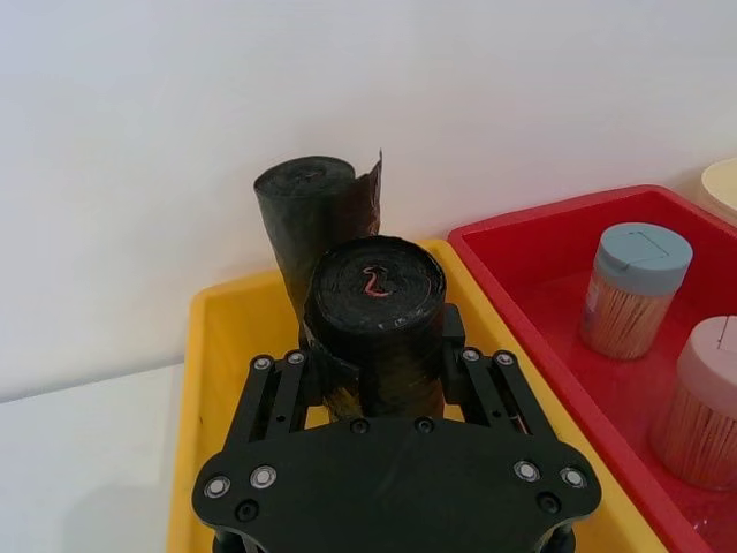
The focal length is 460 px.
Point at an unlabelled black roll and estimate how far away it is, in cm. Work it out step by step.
Pixel: (374, 304)
Edge pixels: (306, 327), (441, 327)
Span in pixels = 441 - 306 = 135 px
Real span ≈ 4.6 cm
Depth = focal length * real span / span in pixels = 460 * 4.6 / 135 = 15.7 cm
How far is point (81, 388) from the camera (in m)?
0.35
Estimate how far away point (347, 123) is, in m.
0.29
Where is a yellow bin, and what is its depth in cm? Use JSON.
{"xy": [242, 317], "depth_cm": 32.3}
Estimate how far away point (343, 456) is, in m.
0.11
